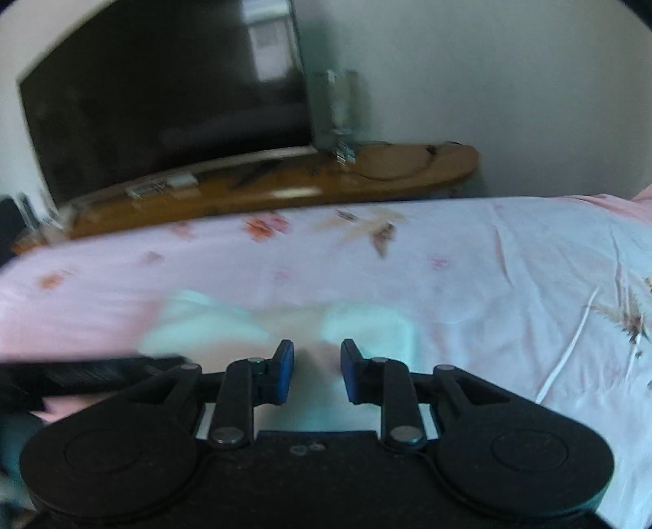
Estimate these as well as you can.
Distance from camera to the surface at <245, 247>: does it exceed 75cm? Nope.
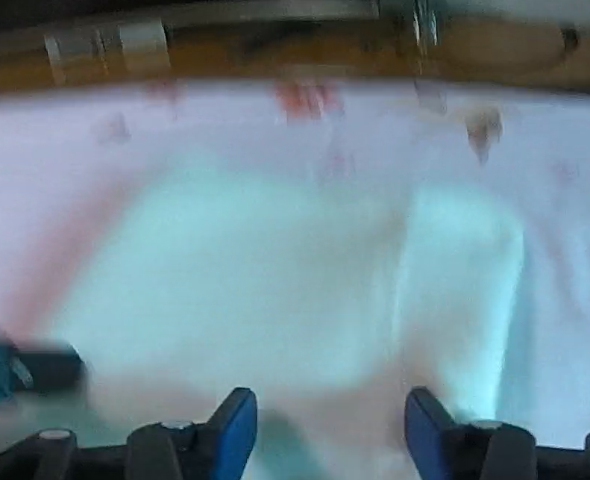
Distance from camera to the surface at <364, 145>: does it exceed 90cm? Nope.
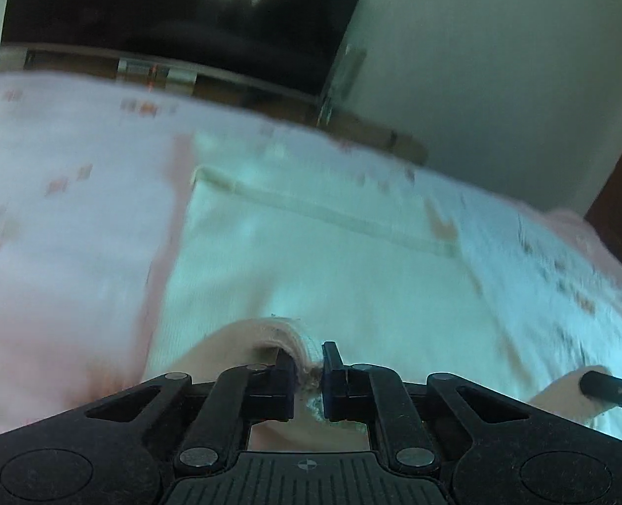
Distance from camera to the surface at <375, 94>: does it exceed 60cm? Yep.
